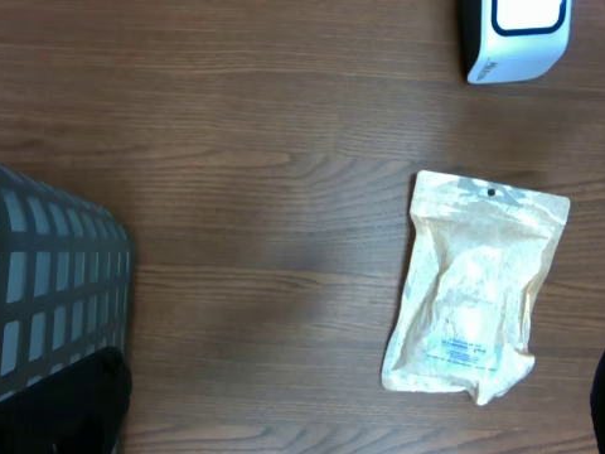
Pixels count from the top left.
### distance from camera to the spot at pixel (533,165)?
~43.0 centimeters.

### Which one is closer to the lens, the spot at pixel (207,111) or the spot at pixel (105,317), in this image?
The spot at pixel (105,317).

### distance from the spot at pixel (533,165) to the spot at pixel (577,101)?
~9.1 centimeters.

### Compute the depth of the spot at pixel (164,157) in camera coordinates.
~44.1 centimeters.

